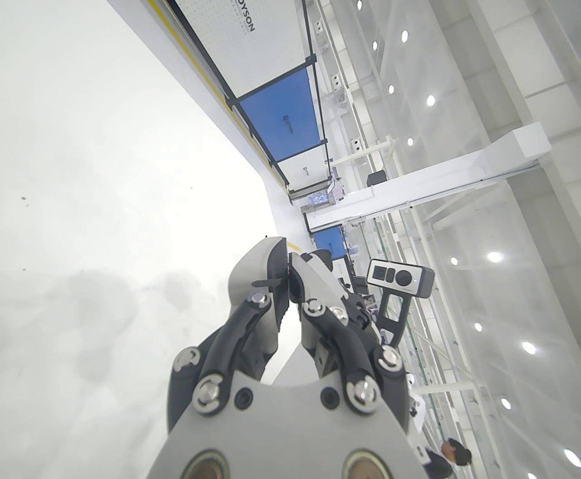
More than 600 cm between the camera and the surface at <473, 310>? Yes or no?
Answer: no
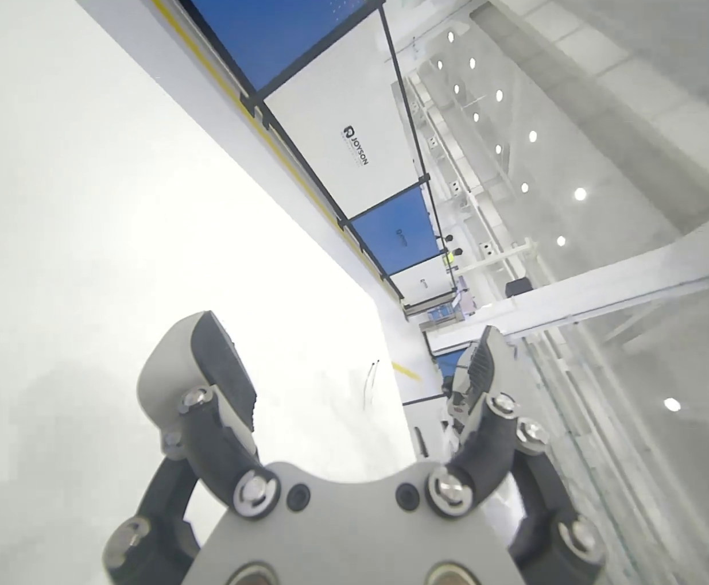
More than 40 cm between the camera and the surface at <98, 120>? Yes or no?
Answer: no
